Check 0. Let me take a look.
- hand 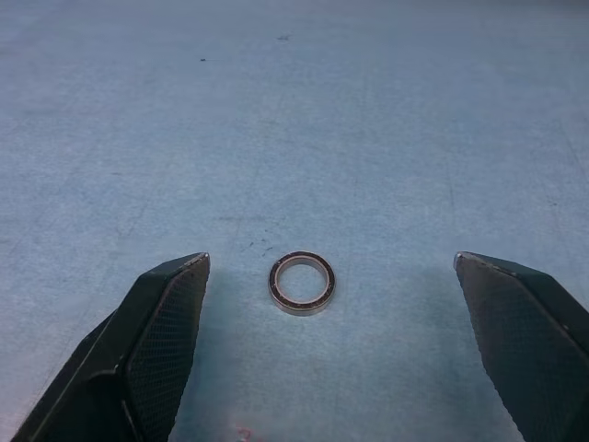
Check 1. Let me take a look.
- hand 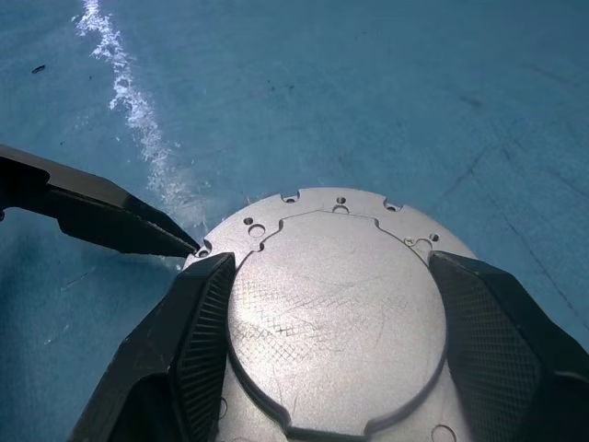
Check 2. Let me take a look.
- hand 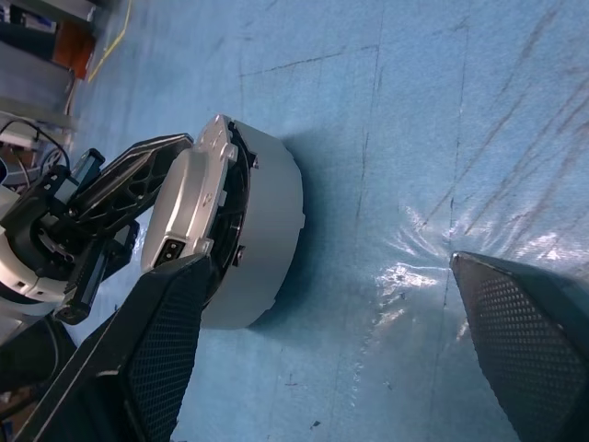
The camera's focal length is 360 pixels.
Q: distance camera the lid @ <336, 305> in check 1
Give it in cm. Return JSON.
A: {"answer_cm": 9.4}
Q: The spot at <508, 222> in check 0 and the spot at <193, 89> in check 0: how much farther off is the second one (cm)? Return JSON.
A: {"answer_cm": 5.0}
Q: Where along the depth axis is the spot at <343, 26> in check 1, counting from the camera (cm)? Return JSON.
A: {"answer_cm": 26.4}
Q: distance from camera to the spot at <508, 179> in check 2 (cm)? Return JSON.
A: {"answer_cm": 9.9}
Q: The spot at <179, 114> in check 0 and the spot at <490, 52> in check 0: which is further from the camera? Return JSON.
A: {"answer": "spot at <490, 52> in check 0"}
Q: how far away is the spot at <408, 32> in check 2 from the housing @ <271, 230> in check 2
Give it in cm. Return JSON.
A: {"answer_cm": 8.8}
